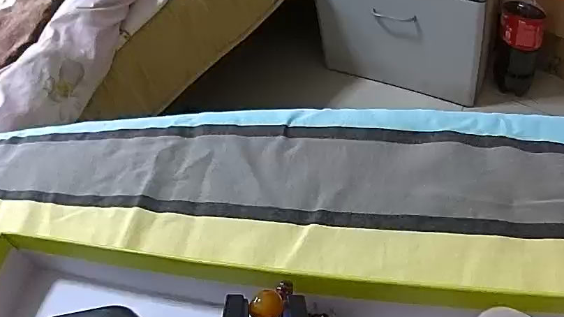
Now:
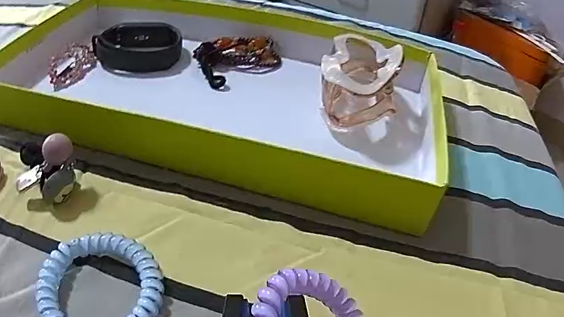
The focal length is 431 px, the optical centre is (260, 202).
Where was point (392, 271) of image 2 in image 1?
out of view
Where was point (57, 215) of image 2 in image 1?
out of view
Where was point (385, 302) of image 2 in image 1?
out of view
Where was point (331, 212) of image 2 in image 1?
out of view
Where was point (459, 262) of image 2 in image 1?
out of view
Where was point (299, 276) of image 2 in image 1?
out of view
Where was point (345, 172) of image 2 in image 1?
out of view
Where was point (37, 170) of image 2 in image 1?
out of view
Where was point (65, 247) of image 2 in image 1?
out of view
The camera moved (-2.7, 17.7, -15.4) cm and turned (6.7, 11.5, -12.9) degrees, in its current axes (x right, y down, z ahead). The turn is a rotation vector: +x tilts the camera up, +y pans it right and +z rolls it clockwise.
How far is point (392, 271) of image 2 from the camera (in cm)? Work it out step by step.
Match in image 1: out of view, so can't triangulate
Depth ≈ 18.1 cm
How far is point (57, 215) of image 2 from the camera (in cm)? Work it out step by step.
Match in image 1: out of view, so can't triangulate
Depth ≈ 18.8 cm
